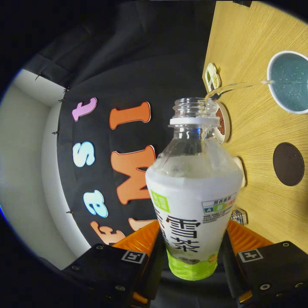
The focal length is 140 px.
closest between the dark round coaster seen at [288, 163] and the spot at pixel [180, 141]	spot at pixel [180, 141]
range to the spot at pixel [227, 95] (cm)	46
sensor-to-spot at pixel [218, 148] distance (cm)	8
camera-to-spot at pixel [191, 138] distance (cm)	8
line length the dark round coaster seen at [288, 163] to the spot at pixel [191, 138] (cm)	27
straight-line distance the spot at pixel [275, 249] to the spot at pixel [122, 101] (cm)	110
